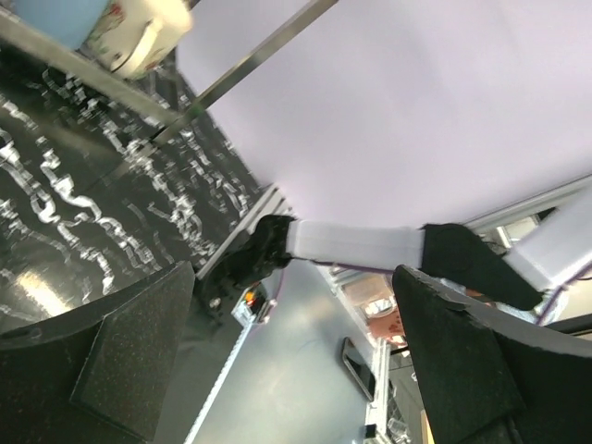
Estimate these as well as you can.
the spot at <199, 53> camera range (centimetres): 76.7
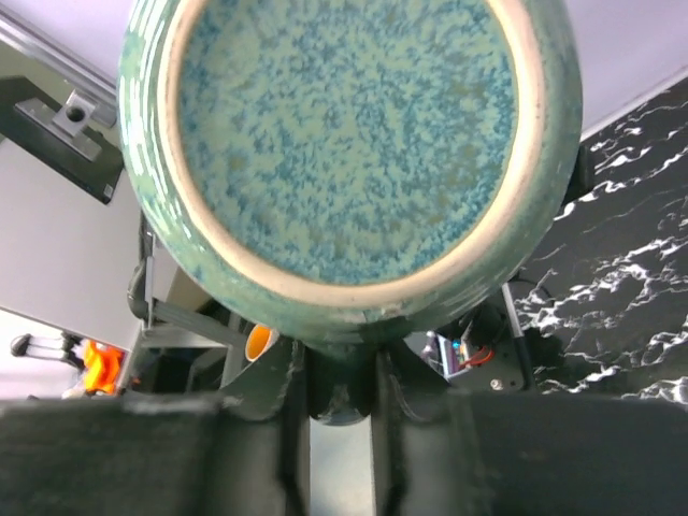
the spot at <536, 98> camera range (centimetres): 8.1
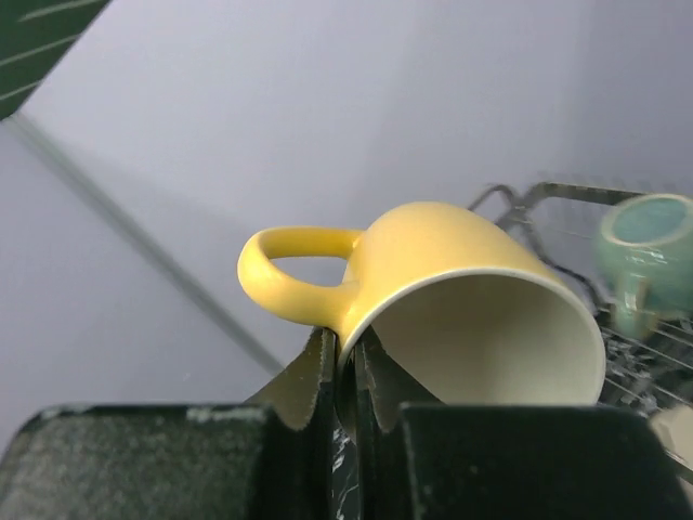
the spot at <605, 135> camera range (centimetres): 66.3
